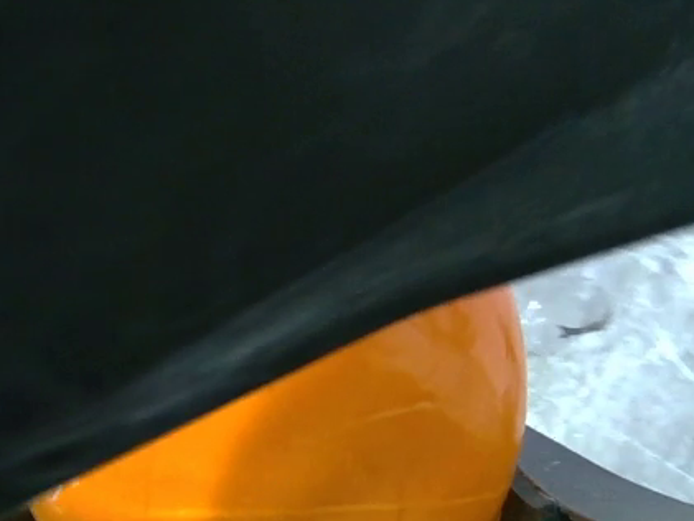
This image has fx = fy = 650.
The surface at (610, 281) is it farther from camera than the orange drink bottle at (300, 508)?
A) Yes B) No
A) Yes
Less than 10 centimetres from the camera: is that where the surface at (442, 505) is?
A) No B) Yes
B) Yes
What depth does the camera see the surface at (152, 487) at?
A) 21.8 centimetres B) 6.3 centimetres C) 3.4 centimetres D) 11.7 centimetres
B) 6.3 centimetres
